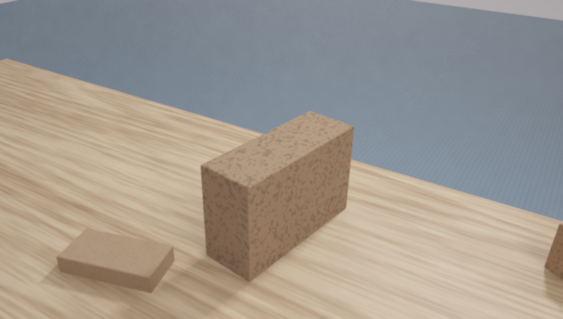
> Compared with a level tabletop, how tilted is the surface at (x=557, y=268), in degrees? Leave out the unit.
90
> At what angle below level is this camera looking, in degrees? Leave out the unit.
29
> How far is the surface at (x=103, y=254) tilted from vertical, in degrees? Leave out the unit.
90
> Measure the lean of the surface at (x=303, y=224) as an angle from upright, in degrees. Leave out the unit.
0
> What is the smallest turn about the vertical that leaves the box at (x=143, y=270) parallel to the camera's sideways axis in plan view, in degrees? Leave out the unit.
16
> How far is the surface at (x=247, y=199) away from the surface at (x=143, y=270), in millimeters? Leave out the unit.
108
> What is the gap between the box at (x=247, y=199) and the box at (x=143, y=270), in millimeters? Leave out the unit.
28
